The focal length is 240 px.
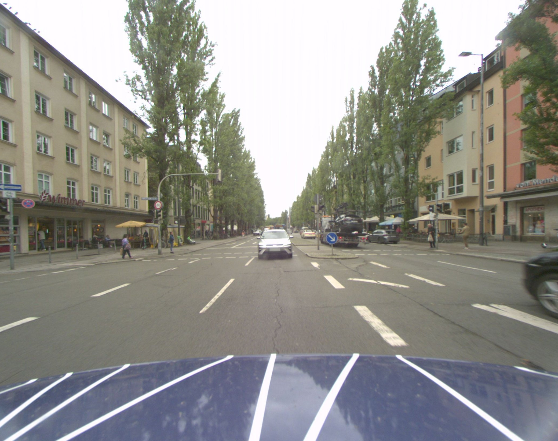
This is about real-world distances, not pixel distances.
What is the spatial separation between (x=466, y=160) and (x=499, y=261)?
19.2 m

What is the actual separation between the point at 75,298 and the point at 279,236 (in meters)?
10.2

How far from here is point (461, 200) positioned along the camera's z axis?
2834 centimetres

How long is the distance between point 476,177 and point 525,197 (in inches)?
280

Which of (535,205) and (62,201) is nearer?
(62,201)

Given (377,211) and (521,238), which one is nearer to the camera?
(521,238)

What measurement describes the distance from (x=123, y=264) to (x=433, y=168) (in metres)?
36.7

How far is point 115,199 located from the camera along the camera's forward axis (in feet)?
86.0

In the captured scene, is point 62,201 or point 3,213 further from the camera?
point 62,201

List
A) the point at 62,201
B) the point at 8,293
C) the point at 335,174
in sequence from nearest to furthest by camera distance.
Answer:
the point at 8,293, the point at 62,201, the point at 335,174

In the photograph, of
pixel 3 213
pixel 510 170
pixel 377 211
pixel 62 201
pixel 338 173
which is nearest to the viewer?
pixel 3 213

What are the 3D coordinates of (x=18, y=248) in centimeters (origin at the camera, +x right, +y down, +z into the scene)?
(-1765, 195, 1607)

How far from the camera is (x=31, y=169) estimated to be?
17.1 meters

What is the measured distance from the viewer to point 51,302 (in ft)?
19.6

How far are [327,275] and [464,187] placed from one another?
1016 inches

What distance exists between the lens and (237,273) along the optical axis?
9.29 m

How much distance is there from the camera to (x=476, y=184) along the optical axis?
25.8 metres

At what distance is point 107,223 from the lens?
80.9 feet

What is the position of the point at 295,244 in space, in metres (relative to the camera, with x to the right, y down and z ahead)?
(1.51, 2.25, 22.75)

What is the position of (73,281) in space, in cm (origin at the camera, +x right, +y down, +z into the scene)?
(-749, 222, 862)

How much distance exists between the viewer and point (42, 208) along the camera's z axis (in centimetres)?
1645

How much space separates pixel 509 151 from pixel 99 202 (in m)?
38.6

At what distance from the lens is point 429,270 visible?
896 centimetres
